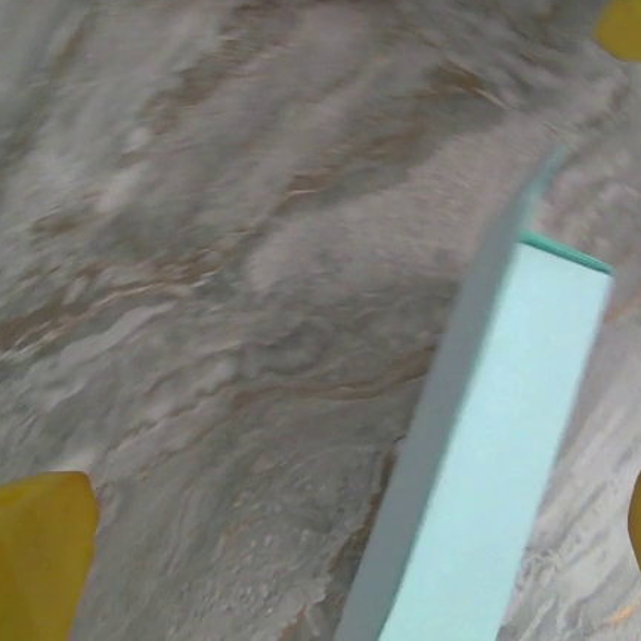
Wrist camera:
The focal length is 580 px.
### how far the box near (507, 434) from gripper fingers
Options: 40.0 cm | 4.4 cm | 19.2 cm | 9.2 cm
9.2 cm

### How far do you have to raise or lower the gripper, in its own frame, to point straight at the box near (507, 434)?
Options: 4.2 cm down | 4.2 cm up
4.2 cm down

